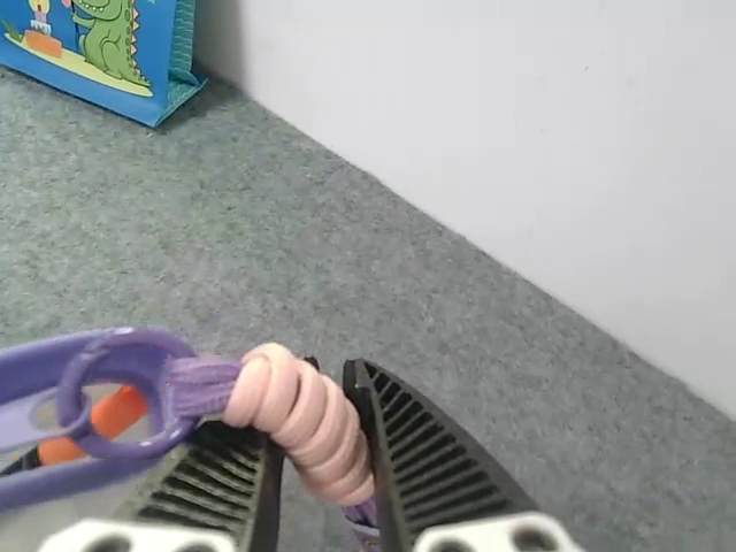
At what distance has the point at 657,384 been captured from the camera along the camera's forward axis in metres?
0.395

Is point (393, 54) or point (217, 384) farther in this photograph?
point (393, 54)

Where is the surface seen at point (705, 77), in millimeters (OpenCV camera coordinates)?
(203, -115, 309)

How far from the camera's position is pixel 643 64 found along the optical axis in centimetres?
32.6

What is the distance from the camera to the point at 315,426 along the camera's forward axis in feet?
0.350

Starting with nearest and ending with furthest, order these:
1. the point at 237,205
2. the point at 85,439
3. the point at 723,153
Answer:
the point at 85,439 → the point at 723,153 → the point at 237,205

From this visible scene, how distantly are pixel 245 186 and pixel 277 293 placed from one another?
11.7 cm

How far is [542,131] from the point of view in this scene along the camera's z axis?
0.394 meters

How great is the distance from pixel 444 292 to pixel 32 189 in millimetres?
349

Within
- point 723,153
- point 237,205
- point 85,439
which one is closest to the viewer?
point 85,439

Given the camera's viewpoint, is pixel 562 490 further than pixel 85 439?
Yes

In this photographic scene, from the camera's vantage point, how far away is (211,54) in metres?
0.542

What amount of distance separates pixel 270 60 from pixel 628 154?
322 mm

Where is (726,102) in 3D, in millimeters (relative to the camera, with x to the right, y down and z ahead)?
(217, -100, 310)

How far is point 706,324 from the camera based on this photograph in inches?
16.11

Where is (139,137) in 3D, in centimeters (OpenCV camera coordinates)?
(-20.5, -12.3, 48.3)

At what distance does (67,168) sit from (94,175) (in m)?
0.025

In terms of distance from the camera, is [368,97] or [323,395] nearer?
[323,395]

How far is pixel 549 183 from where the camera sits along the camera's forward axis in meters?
0.417

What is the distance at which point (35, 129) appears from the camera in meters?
0.472

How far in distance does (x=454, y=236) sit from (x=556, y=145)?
0.364 feet

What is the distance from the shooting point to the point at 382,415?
105mm

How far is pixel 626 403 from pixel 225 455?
0.367 metres
